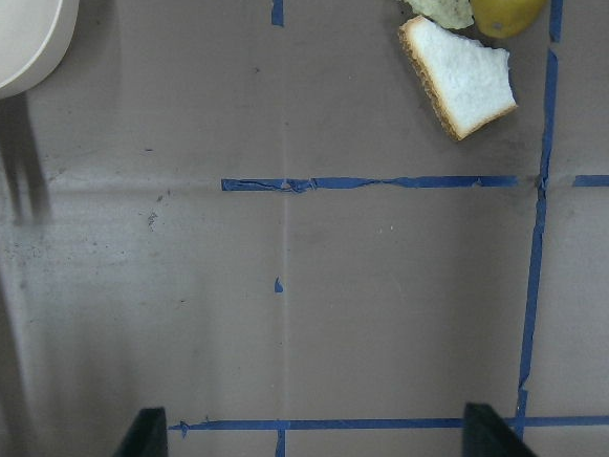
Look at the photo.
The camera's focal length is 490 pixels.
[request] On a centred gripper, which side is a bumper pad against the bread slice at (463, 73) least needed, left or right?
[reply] Left.
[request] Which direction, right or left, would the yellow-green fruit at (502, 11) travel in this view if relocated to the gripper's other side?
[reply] Left.
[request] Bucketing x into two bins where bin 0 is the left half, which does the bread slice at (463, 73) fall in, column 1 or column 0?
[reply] Column 1.
